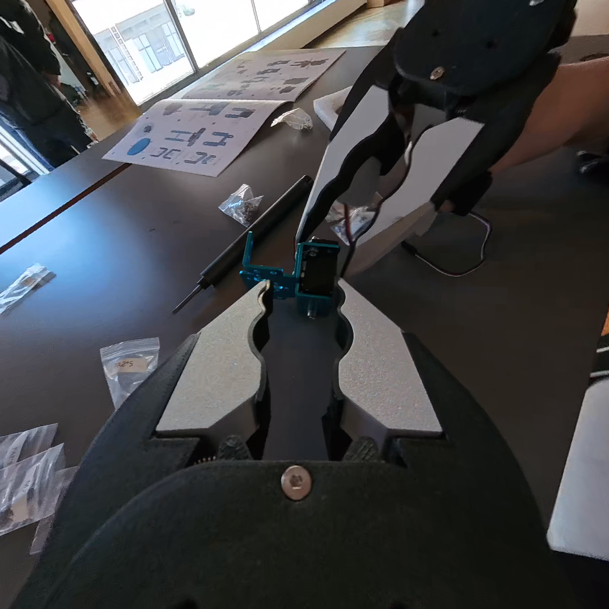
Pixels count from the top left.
Roughly how far is pixel 559,99 from pixel 362,280 in the actual scene? Roughly 15.3 centimeters in a straight line.
Length of the straight line joining pixel 586,448 and pixel 174,208? They're about 40.1 centimeters apart.
Need the closer of pixel 586,448 and pixel 187,33 to the camera. Pixel 586,448 is nearer.
Estimate the true distance between pixel 524,405 and pixel 187,33. 449.0 centimeters or so.
Checking: how far is pixel 237,368 from my camera right now? It's 8.0 centimeters away.
how far away is pixel 174,208 from the camera in this shot About 31.8 centimeters from the camera.
Is pixel 559,99 less than 28 centimeters away from where the picture was taken? True or false? True
Of pixel 524,405 and pixel 362,280, which is a longer way from the camera? That would be pixel 362,280.
